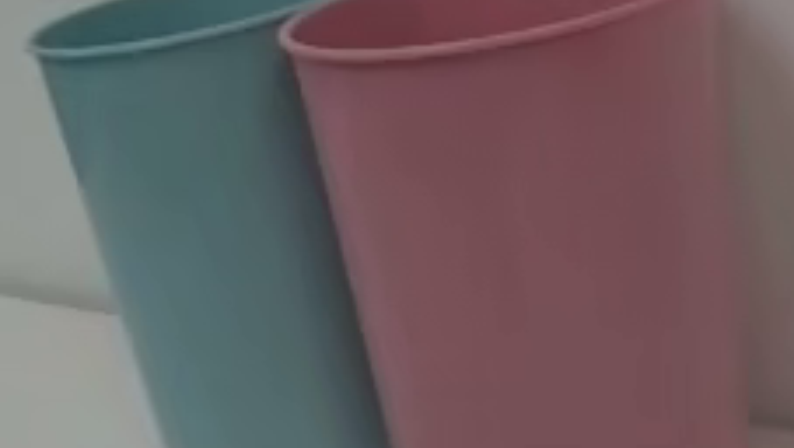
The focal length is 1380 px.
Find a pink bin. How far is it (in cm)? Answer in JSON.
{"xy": [536, 211], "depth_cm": 47.2}
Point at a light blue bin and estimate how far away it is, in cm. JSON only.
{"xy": [190, 148], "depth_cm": 56.8}
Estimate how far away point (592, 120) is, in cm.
45.9
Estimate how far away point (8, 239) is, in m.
0.958
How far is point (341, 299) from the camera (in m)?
0.609
